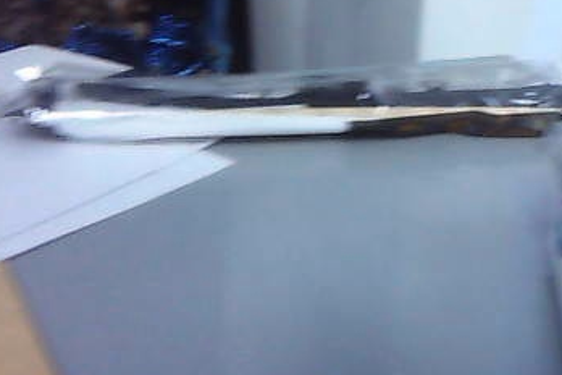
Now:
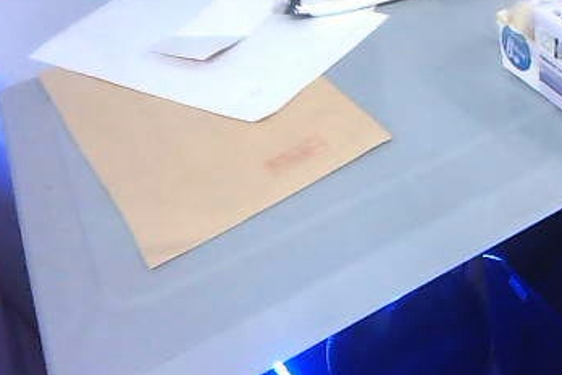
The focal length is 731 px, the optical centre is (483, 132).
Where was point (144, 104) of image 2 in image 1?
out of view
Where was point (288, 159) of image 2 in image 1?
out of view
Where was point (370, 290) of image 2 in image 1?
out of view
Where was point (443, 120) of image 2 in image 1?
out of view
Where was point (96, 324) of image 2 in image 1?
out of view
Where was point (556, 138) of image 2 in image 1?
out of view
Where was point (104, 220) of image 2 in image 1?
out of view
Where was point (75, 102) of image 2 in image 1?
out of view
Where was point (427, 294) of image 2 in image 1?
out of view
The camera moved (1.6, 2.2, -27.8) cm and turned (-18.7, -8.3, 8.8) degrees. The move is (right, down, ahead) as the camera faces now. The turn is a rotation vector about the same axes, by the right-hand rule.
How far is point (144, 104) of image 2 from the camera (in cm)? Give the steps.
In image 1: out of view, so can't triangulate
Depth ≈ 47.3 cm
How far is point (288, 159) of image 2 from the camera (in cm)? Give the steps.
In image 1: out of view, so can't triangulate
Depth ≈ 42.1 cm
